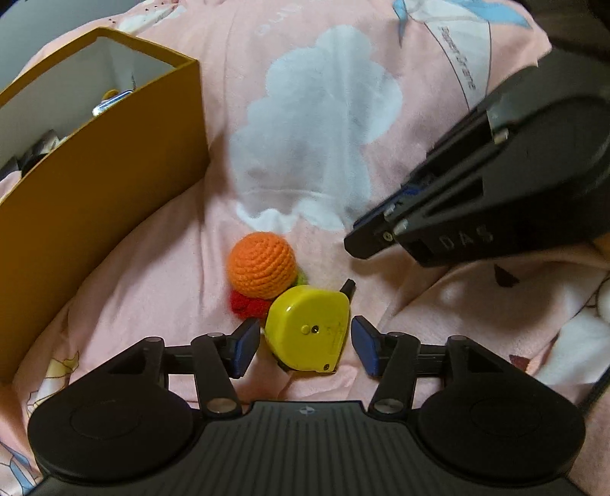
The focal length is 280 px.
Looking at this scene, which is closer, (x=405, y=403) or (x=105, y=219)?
(x=405, y=403)

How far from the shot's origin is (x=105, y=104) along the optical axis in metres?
0.168

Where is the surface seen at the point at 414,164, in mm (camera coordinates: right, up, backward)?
(61, 51, -149)

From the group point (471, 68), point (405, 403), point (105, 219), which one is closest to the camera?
point (405, 403)

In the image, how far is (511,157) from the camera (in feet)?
0.201

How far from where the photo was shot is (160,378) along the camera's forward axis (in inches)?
2.76

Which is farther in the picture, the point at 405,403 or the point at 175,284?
the point at 175,284

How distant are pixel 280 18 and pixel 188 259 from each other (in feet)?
0.654

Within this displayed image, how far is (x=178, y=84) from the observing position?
0.146m

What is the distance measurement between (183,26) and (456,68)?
29.7cm

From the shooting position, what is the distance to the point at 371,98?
15.3 cm

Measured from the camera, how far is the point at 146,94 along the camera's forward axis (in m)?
0.131

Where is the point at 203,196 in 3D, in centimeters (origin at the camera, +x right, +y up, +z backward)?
(-8.5, 4.7, -21.9)

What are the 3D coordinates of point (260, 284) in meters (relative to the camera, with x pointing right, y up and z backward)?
(-0.026, -0.017, -0.157)

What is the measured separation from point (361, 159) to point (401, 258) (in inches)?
2.52

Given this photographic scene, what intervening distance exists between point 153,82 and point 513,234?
18.9cm

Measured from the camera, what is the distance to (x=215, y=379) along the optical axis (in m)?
0.073

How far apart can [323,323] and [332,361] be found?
2.6 centimetres

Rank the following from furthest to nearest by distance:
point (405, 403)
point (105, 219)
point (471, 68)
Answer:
point (105, 219) → point (471, 68) → point (405, 403)

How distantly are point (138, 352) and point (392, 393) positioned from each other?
80 mm

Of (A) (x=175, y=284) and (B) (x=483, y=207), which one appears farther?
(A) (x=175, y=284)

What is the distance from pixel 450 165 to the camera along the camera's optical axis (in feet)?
0.435

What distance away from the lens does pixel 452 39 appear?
12.3 cm
